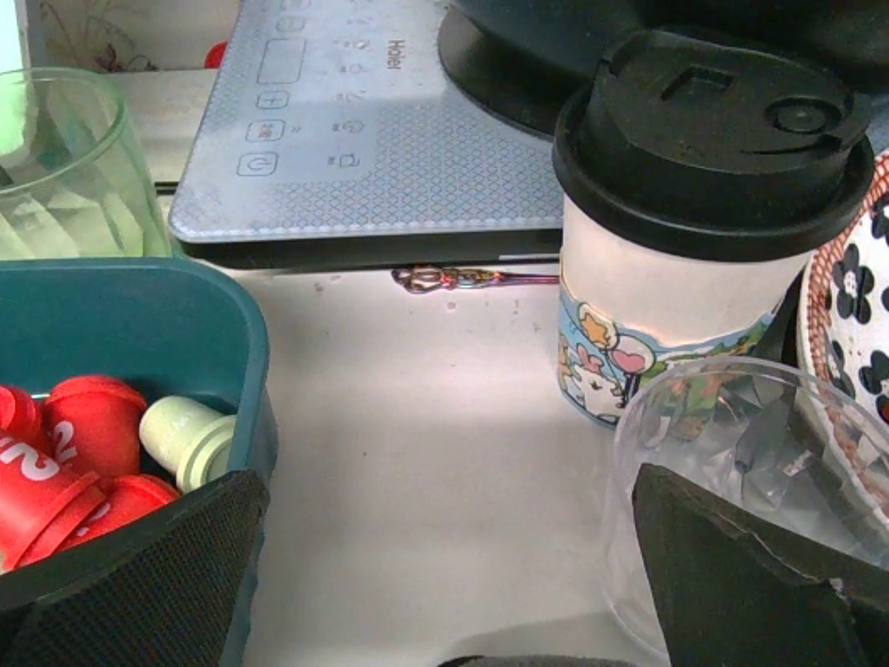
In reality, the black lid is 9 centimeters wide.
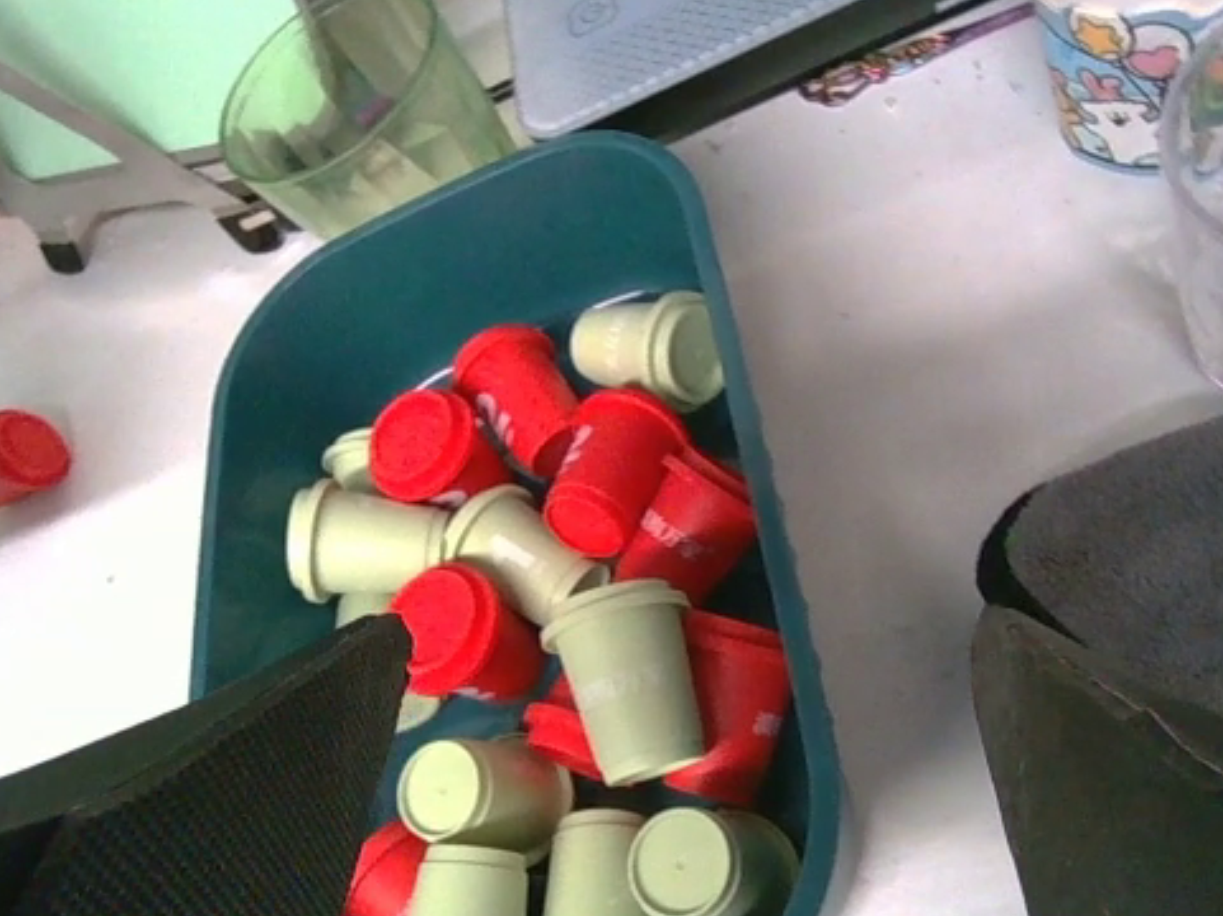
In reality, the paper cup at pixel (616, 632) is 3 centimeters wide.
